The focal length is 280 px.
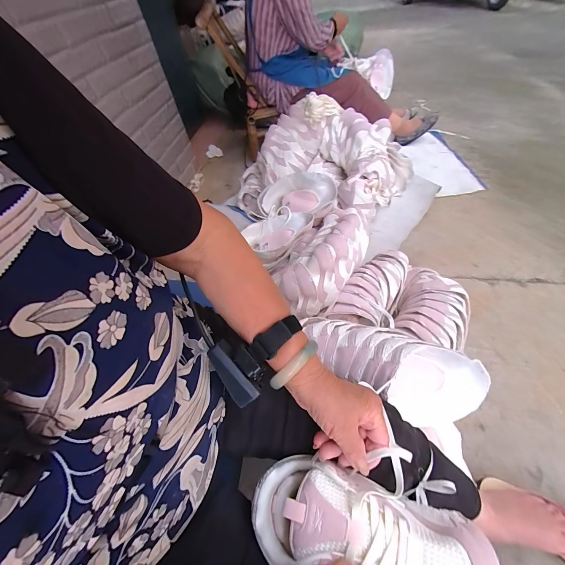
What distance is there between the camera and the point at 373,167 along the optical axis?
0.957m

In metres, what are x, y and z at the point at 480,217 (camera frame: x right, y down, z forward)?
(0.756, -0.249, 1.061)

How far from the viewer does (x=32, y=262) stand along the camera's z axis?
5.94 inches

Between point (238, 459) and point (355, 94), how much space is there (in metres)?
1.426

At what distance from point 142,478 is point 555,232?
1.330 meters

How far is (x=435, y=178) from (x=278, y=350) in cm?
128.0

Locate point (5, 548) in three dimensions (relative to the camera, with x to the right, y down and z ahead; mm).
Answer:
(-147, 142, 147)

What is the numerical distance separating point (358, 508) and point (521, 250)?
103.2cm

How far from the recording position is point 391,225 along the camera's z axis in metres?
1.076

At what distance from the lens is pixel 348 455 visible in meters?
0.273

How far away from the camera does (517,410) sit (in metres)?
0.647

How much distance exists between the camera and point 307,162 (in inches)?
42.60

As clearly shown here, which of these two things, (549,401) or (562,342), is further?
(562,342)

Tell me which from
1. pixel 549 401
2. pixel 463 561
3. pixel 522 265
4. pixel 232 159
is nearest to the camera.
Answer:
pixel 463 561

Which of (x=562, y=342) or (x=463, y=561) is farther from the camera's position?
(x=562, y=342)

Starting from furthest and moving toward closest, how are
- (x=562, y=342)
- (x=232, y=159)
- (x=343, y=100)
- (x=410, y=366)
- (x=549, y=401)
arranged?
(x=232, y=159)
(x=343, y=100)
(x=562, y=342)
(x=549, y=401)
(x=410, y=366)

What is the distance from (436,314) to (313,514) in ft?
1.733

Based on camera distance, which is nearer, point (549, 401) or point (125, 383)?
point (125, 383)

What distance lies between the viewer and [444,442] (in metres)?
0.496

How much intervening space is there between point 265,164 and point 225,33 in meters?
0.726

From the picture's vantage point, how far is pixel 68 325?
166 millimetres

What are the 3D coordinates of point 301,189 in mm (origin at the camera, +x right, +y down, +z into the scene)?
(53, -262, 785)

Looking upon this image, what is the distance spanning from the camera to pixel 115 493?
203mm
